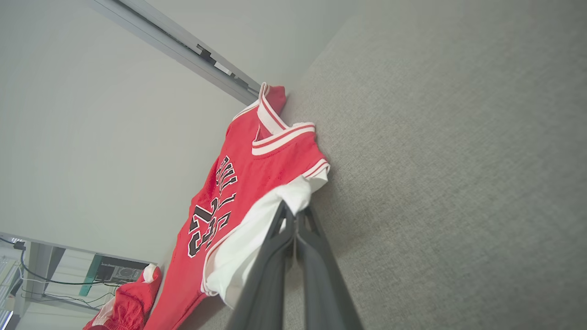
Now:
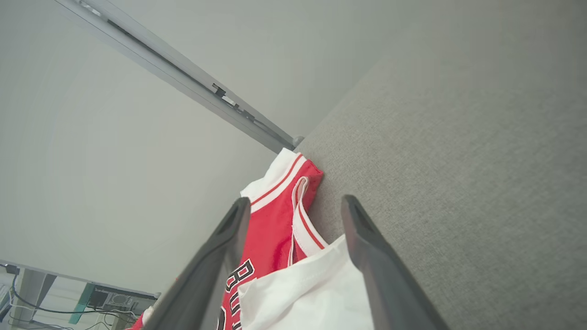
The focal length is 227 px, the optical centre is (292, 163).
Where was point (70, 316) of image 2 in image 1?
[80, 288]
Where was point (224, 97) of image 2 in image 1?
[210, 62]
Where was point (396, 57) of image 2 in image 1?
[371, 0]
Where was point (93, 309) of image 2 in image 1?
[101, 282]
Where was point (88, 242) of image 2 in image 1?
[90, 214]
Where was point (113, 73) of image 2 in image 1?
[99, 40]
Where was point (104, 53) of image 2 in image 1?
[89, 20]
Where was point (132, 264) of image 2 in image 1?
[135, 234]
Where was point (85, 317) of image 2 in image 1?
[94, 289]
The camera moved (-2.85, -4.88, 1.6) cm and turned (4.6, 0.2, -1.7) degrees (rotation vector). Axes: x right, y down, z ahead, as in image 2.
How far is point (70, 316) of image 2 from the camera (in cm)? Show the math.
In image 1: (80, 288)
Lens distortion: too large to triangulate
Depth by eye: about 100.4 cm
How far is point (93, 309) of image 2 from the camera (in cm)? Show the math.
In image 1: (101, 282)
Lens distortion: too large to triangulate
Depth by eye: about 104.5 cm
